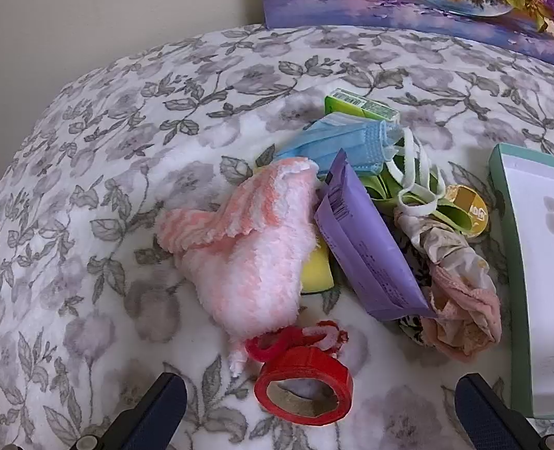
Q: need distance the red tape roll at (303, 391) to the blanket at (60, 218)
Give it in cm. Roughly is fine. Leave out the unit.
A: 34
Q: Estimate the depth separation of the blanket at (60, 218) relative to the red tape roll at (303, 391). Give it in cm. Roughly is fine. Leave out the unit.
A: 14
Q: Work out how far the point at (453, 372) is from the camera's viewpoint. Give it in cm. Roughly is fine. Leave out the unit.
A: 17
